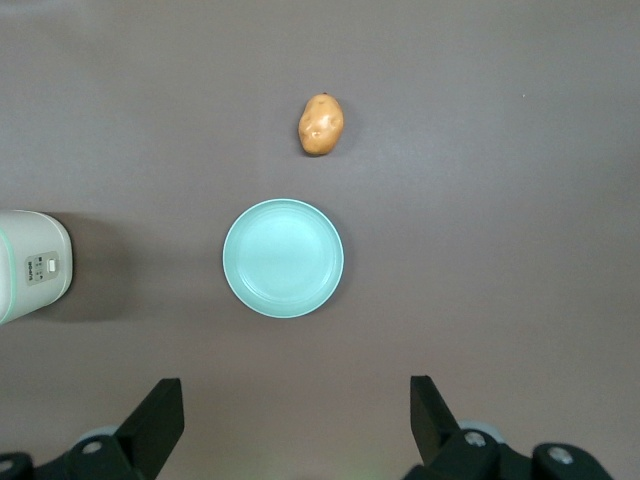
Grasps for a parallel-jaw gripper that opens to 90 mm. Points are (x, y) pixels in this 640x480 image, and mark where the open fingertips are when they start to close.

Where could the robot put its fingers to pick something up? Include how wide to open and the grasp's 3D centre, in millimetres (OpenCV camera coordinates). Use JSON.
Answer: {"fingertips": [[296, 115], [346, 138]], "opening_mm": 87, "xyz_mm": [-5, -180, 609]}

